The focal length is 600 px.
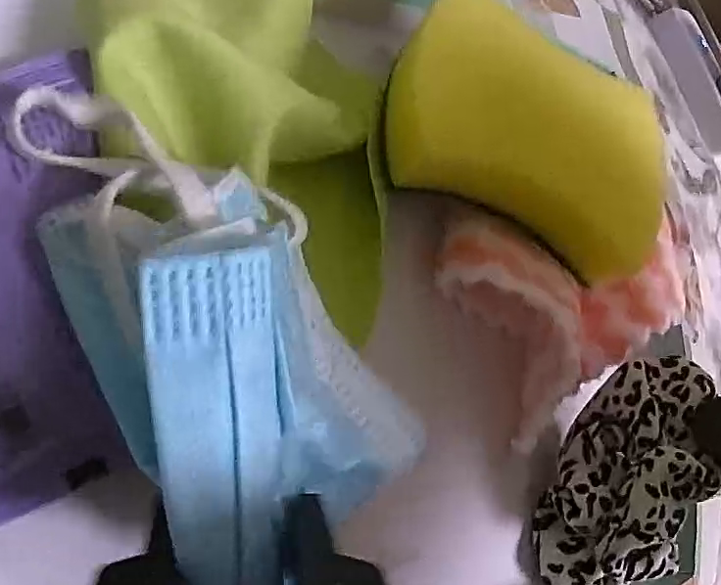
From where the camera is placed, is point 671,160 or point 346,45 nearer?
point 346,45

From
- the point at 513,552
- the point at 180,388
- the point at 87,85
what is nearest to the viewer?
the point at 180,388

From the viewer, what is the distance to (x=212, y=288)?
0.094m

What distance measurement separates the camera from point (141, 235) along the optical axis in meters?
0.099

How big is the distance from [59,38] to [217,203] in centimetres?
9.6

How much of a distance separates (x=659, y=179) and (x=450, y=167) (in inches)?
3.35

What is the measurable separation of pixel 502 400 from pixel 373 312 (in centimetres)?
6.6

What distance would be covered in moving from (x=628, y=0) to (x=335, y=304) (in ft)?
1.300

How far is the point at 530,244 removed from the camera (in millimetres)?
193

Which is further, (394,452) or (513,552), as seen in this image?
(513,552)

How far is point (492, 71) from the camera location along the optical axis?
0.563ft

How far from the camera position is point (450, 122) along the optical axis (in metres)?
0.165

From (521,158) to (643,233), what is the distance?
2.06 inches

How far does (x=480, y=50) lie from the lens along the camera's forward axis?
172 mm

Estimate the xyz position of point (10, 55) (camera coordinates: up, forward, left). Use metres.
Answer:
(0.072, 0.141, 0.095)

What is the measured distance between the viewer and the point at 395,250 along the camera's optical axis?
19.2 cm

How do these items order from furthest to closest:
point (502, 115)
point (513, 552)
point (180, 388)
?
point (513, 552)
point (502, 115)
point (180, 388)

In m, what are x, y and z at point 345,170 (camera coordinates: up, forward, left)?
(0.036, 0.176, 0.004)

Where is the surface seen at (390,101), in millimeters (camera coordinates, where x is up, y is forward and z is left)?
(57, 175, -11)

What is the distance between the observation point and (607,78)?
0.193m

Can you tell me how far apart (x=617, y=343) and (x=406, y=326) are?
8.5cm

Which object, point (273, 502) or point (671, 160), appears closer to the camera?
point (273, 502)

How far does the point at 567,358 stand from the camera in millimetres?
185
